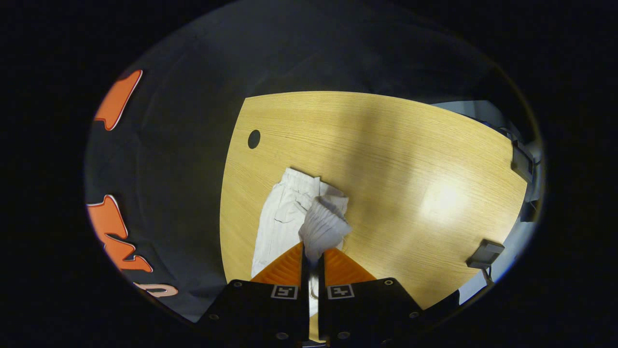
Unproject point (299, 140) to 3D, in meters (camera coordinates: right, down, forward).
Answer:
(-0.023, -0.084, 0.301)

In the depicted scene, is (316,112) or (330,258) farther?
(316,112)

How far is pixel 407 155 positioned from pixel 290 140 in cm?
22.5

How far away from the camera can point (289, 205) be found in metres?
0.300

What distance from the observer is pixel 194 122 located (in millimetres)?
310

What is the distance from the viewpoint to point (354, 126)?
9.42 inches

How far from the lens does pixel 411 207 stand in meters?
0.188

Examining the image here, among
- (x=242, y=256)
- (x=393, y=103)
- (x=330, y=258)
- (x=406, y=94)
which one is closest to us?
(x=330, y=258)

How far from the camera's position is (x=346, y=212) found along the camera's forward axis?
0.800 feet

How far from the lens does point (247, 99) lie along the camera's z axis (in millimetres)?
427

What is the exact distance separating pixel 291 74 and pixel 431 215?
582 mm

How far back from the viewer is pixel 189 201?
1.212 ft

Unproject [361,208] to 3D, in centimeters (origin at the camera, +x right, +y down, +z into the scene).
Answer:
(8.1, 5.4, 23.1)

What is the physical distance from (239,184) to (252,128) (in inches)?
7.33

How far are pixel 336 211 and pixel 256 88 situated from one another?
515 millimetres

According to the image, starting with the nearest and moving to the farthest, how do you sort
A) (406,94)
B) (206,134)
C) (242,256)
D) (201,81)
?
(201,81) → (206,134) → (242,256) → (406,94)

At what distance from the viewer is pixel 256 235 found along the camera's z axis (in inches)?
14.80

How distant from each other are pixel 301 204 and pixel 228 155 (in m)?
0.348

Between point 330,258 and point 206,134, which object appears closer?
point 330,258

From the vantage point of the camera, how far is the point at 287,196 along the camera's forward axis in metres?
0.304

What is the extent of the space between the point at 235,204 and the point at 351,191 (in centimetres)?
36.0

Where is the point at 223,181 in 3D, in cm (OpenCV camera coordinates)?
(-30.4, 1.3, 48.2)
